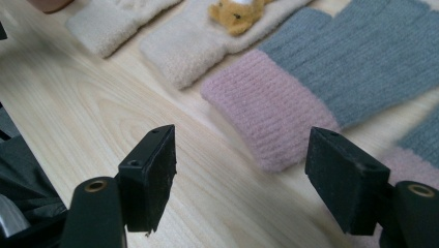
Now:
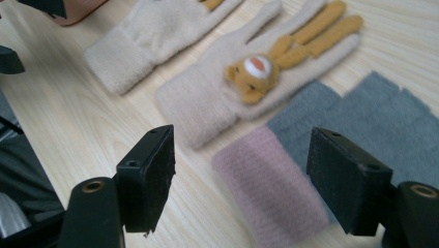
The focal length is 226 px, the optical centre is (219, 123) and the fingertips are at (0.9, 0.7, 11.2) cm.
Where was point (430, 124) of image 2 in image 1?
[432, 19]
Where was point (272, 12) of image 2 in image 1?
out of view
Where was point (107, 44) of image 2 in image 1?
[89, 12]
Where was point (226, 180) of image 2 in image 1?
[217, 101]
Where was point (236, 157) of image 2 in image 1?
[226, 79]
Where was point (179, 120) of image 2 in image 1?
[164, 58]
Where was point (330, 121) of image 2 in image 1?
[324, 35]
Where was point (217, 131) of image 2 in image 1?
[205, 66]
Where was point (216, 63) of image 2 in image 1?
[200, 7]
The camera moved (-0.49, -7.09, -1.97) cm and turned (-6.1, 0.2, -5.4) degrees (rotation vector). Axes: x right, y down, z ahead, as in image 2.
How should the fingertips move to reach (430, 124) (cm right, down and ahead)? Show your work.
Same point in image 1: (432, 19)
Lens distortion: small
With the camera's turn undone = (432, 19) rotated by (6.1, -0.2, 5.4) degrees = (452, 11)
Shift in y = 11 - 124 = -113 px
Pixels from centre = 11 - 123 = -112 px
Depth = (focal length * move down - pixels from centre * move ahead) / shift = (226 * (-7.09) - (-112) * (-1.97)) / (-113) = (-1602.34 - 220.64) / (-113) = -1822.98 / (-113) = 16.1 cm
Right of the camera ≈ 15.2 cm
Down from the camera ≈ 0.0 cm
Offset = (right, down, depth) - fingertips = (15.2, 0.0, 16.1) - (0.9, 0.7, 11.2) = (14.3, -0.7, 4.9) cm
Between the fingers? no
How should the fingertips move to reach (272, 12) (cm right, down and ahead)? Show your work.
Same point in image 1: out of view, so can't triangulate
Estimated depth ≈ 22.9 cm
Right of the camera ≈ 5.5 cm
Down from the camera ≈ -11.4 cm
Offset = (right, down, depth) - fingertips = (5.5, -11.4, 22.9) - (0.9, 0.7, 11.2) = (4.6, -12.1, 11.7) cm
Between the fingers? no
